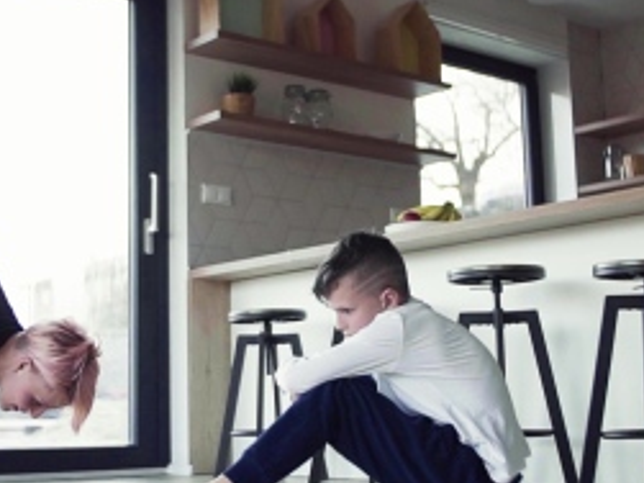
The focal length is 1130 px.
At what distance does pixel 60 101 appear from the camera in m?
4.76

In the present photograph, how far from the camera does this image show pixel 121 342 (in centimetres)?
476

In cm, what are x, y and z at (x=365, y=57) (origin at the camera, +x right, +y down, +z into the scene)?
(21, -91, 568)

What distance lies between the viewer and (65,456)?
14.5ft

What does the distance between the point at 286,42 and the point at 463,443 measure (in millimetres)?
3296

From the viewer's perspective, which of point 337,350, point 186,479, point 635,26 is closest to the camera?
point 337,350

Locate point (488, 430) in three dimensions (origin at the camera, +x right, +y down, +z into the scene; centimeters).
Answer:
(32, 36, 220)

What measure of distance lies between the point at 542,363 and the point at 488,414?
4.26ft

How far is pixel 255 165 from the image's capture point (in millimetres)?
5135

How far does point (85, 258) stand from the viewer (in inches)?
186

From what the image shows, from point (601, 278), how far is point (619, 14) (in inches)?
162

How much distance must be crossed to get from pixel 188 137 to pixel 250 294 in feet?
2.41

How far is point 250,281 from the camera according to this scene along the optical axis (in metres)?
4.82

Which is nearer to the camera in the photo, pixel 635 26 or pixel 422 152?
pixel 422 152

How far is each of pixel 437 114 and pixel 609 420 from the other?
310cm

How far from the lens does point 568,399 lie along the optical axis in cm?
374

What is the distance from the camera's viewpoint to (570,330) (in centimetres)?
375

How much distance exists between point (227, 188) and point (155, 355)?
0.81 meters

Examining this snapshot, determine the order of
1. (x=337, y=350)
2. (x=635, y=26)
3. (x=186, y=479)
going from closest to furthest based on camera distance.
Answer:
(x=337, y=350) → (x=186, y=479) → (x=635, y=26)

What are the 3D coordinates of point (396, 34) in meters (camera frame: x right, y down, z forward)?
(0.36, -1.01, 5.62)

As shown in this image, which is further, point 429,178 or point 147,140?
point 429,178

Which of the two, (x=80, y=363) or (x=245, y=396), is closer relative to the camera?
(x=80, y=363)

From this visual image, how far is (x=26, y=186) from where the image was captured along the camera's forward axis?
4.60 meters
